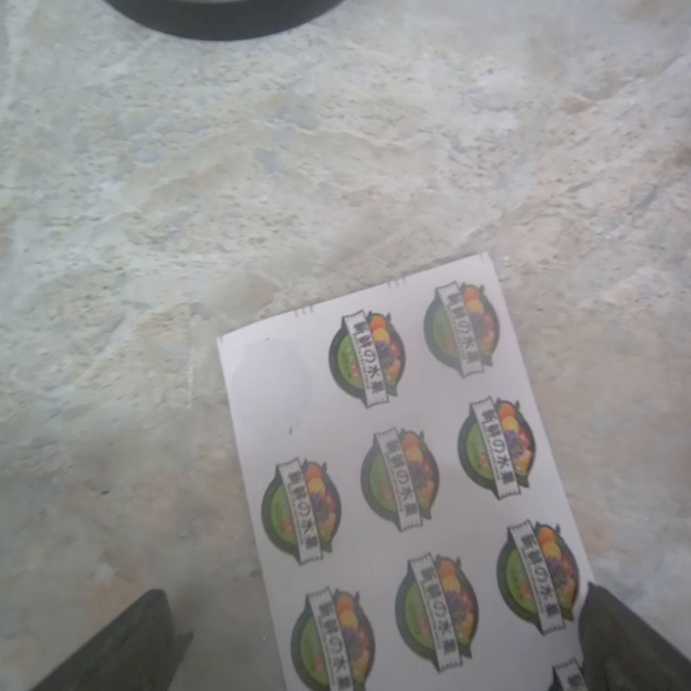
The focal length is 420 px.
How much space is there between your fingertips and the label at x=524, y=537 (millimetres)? approximately 37 millimetres
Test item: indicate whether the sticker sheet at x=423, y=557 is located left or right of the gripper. right
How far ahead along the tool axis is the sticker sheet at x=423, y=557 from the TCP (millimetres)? approximately 6 millimetres
